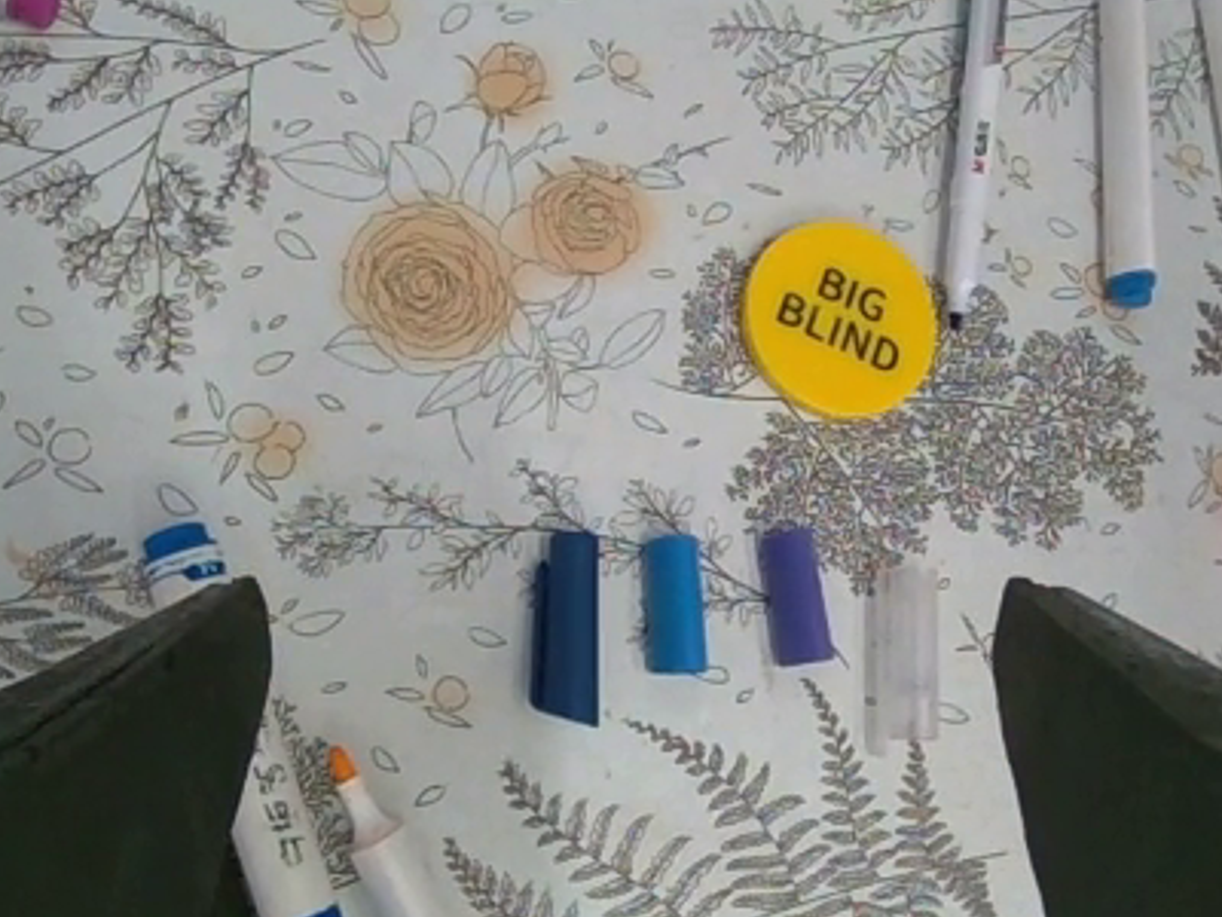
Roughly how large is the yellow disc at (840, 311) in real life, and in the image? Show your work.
Actual span: about 5.0 cm
Edges: (840, 221), (840, 417)
Span in the image = 417 - 221 = 196 px
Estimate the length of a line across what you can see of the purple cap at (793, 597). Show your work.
Actual span: about 3.1 cm
Edges: (782, 528), (805, 664)
Span in the image = sqrt((805 - 782)^2 + (664 - 528)^2) = 138 px
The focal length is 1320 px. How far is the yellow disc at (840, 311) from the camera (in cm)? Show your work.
Distance = focal length * actual span / span in the image = 1320 * 5.0 / 196 = 33.7 cm
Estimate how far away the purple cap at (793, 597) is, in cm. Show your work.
Distance = focal length * actual span / span in the image = 1320 * 3.1 / 138 = 29.7 cm
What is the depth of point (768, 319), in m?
0.32
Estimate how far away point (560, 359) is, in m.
0.30
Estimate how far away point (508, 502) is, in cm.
29.3
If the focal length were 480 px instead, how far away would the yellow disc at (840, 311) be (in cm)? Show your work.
Distance = focal length * actual span / span in the image = 480 * 5.0 / 196 = 12.2 cm
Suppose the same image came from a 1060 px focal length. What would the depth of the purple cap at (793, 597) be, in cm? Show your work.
Distance = focal length * actual span / span in the image = 1060 * 3.1 / 138 = 23.8 cm
